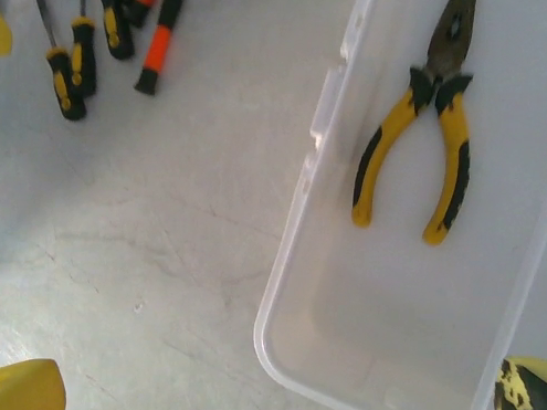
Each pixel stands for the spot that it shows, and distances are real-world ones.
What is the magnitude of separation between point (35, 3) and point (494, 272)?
0.405 meters

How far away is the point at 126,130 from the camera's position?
1.080 feet

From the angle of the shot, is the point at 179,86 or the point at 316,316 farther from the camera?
the point at 179,86

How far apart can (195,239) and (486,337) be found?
0.192 m

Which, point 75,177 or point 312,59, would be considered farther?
point 75,177

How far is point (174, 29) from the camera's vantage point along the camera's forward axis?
1.052ft

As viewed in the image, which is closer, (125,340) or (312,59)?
(312,59)

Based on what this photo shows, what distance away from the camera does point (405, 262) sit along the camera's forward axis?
0.830 feet

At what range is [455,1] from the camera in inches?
9.79

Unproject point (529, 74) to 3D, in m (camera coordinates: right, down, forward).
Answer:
(0.140, -0.071, 0.238)

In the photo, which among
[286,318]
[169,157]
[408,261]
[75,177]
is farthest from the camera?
[75,177]

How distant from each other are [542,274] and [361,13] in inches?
6.49

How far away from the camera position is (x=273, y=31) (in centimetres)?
29.5

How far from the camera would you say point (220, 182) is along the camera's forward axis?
300mm

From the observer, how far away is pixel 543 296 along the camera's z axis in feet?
0.753

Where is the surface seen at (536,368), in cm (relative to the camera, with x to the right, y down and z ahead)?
(5.0, 3.1, 8.1)

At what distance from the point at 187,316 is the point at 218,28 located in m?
0.204

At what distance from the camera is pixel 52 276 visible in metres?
0.344

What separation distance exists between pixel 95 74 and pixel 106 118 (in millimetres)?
37

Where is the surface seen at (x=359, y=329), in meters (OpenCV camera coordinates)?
(0.052, 0.075, 0.260)

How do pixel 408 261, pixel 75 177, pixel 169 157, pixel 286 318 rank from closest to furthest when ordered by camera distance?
1. pixel 408 261
2. pixel 286 318
3. pixel 169 157
4. pixel 75 177

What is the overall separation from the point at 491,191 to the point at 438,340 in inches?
3.51

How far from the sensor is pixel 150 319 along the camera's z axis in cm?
31.2
